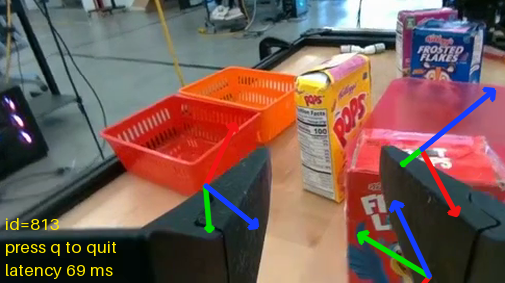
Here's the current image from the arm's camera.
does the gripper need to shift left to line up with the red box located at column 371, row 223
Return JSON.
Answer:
{"value": false}
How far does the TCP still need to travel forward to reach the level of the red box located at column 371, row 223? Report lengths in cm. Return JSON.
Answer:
{"value_cm": 5.1}
